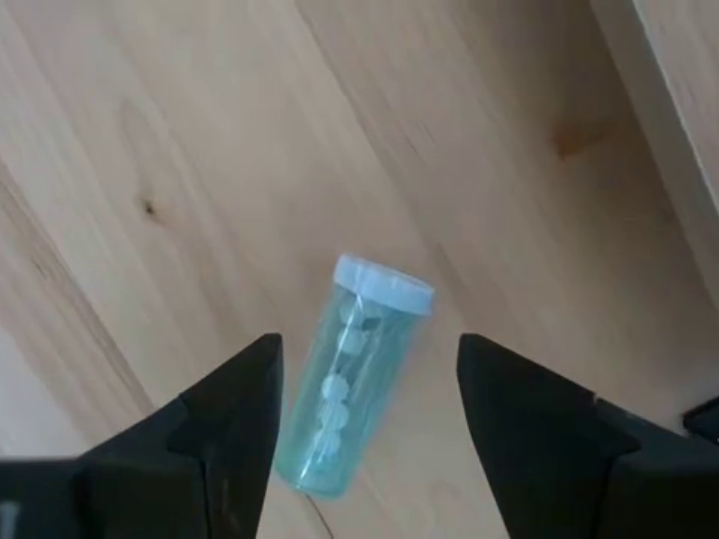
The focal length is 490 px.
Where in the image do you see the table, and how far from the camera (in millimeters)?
(53, 225), 135 millimeters

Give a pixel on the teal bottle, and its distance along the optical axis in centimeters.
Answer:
(348,379), 13.4 centimeters

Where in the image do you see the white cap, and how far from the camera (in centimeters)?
(382,285), 12.7 centimeters

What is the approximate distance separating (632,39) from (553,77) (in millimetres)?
41

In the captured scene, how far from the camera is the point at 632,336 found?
152 millimetres

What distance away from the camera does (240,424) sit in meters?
0.068

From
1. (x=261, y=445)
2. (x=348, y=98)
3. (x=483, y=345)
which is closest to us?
(x=261, y=445)

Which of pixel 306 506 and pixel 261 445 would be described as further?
pixel 306 506

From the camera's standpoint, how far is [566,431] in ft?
0.236

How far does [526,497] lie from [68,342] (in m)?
0.129

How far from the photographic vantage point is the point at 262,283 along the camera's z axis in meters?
0.141

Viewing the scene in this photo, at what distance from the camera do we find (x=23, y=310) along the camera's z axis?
0.138m

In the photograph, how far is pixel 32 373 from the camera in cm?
14.0

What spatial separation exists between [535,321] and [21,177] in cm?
15.6

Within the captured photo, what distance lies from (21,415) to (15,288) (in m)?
0.039

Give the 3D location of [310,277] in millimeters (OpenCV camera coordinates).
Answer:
(-14, 2, 142)

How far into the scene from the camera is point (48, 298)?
0.451 feet

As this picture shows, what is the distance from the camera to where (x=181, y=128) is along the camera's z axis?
0.135 m

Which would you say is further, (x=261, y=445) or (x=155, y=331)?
(x=155, y=331)

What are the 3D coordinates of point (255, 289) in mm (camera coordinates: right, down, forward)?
(-31, 6, 141)
